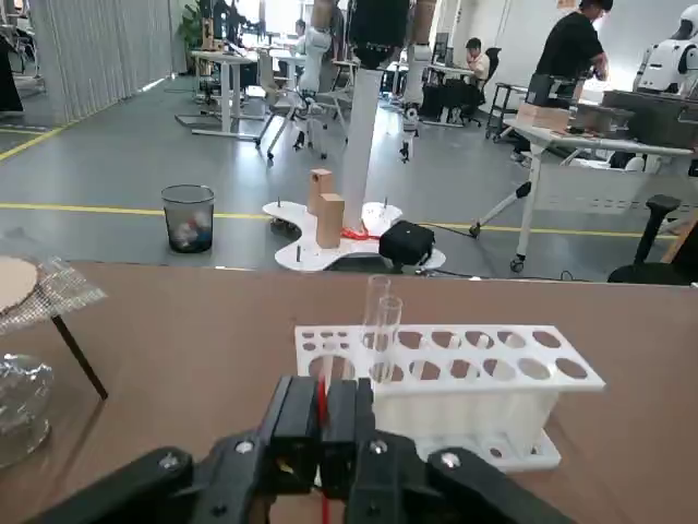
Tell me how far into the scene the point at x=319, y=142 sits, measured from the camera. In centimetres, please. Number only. 444.5
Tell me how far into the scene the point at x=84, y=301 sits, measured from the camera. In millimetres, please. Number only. 258
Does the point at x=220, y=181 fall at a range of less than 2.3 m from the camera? No
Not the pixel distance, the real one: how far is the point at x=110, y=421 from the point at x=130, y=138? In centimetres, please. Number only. 405.6
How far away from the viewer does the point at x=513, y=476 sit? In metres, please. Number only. 0.337
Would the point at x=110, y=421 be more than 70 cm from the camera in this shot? No
